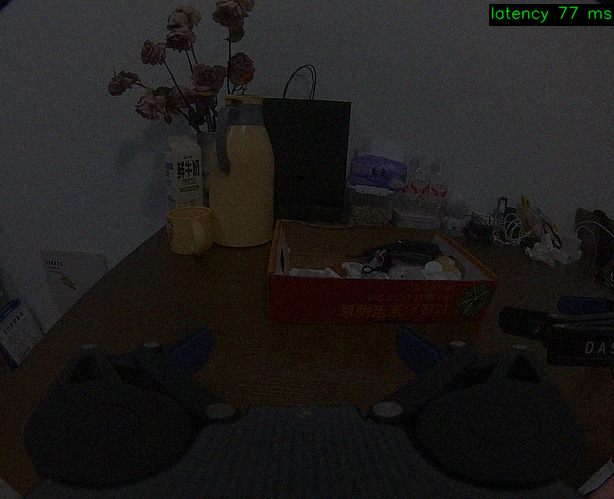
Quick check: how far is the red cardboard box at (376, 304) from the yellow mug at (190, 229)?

0.366 meters.

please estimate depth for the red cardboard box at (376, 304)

0.350 meters.

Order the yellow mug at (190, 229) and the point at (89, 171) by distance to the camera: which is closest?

The yellow mug at (190, 229).

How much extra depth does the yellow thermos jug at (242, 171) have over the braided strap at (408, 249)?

0.093 meters.

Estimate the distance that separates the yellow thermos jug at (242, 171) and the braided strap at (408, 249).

0.335 meters.

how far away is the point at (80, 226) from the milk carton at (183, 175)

0.605 meters.

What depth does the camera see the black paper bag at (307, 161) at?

0.666 meters.

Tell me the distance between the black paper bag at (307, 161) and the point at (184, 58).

0.502 meters.

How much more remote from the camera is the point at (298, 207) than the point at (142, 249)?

0.156 meters.

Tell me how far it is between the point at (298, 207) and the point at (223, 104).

0.343 meters.

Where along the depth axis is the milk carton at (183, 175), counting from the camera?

0.602 meters.

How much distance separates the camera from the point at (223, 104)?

0.650 meters.

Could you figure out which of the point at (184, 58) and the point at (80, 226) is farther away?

The point at (80, 226).

